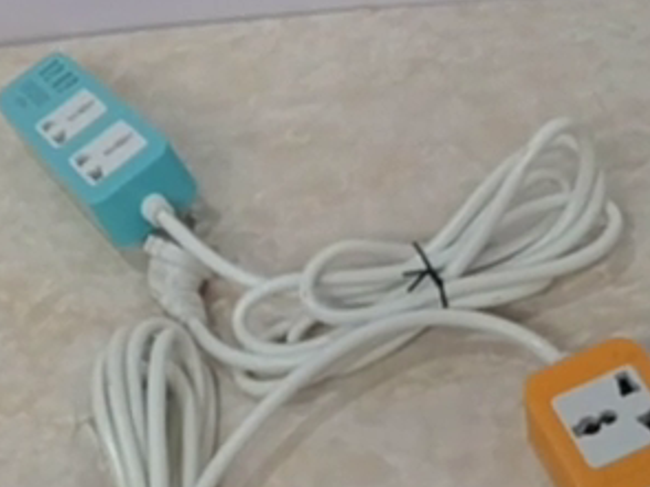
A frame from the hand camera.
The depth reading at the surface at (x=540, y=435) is forty centimetres.
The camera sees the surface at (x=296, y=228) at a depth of fifty-four centimetres.
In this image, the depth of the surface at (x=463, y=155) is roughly fifty-four centimetres.
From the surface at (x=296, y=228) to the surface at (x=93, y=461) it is fifteen centimetres.
